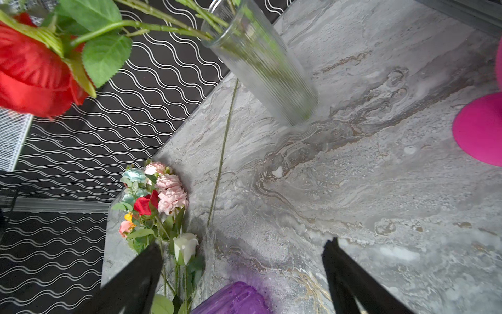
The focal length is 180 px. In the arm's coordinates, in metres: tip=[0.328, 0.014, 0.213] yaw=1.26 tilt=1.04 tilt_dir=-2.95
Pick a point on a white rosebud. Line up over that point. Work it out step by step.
White rosebud: at (185, 242)
Where the gripper would land: (332, 238)
Offset right in the image ≈ -0.281 m
Offset up in the image ≈ -0.011 m
Image right, in the arm's axes = (cos(yaw), sin(yaw)) = (cos(1.26), sin(1.26)) = (0.306, 0.952)
Image up, in the arm's axes = (-sin(yaw), cos(yaw)) = (-0.952, 0.306)
Move = offset right × image right + offset up × image up = -0.281 × (0.306, 0.952) + (-0.011) × (-0.952, 0.306) = (-0.076, -0.271) m
New position = tip + move = (0.328, 0.014) + (-0.076, -0.271) = (0.252, -0.257) m
Length of the move = √((-0.076)² + (-0.271)²) = 0.281 m
Lined up before the move (within 0.02 m)? 0.281 ≥ 0.02, so no
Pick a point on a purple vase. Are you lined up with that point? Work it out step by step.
Purple vase: at (238, 299)
Where the gripper would land: (332, 238)
Offset right in the image ≈ -0.128 m
Offset up in the image ≈ -0.075 m
Image right, in the arm's axes = (cos(yaw), sin(yaw)) = (cos(1.26), sin(1.26)) = (0.306, 0.952)
Image up, in the arm's axes = (-sin(yaw), cos(yaw)) = (-0.952, 0.306)
Move = offset right × image right + offset up × image up = -0.128 × (0.306, 0.952) + (-0.075) × (-0.952, 0.306) = (0.032, -0.145) m
New position = tip + move = (0.328, 0.014) + (0.032, -0.145) = (0.360, -0.131) m
Length of the move = √(0.032² + (-0.145)²) = 0.148 m
Lined up (within 0.02 m)? 0.148 ≥ 0.02, so no
